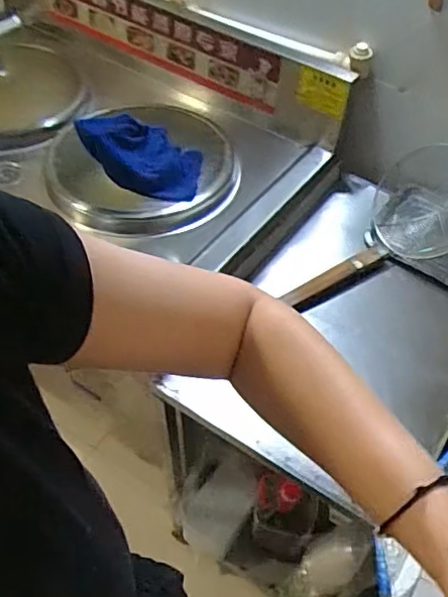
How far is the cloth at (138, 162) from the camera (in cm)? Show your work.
Edges: (73, 124), (200, 177)
Real size ≈ 22.9 cm
Apparent size = √((200 - 73)² + (177 - 124)²) = 138 px
Focal length ≈ 590 px
Distance from the camera = focal length × real size / apparent size = 590 × 22.9 / 138 = 97.9 cm
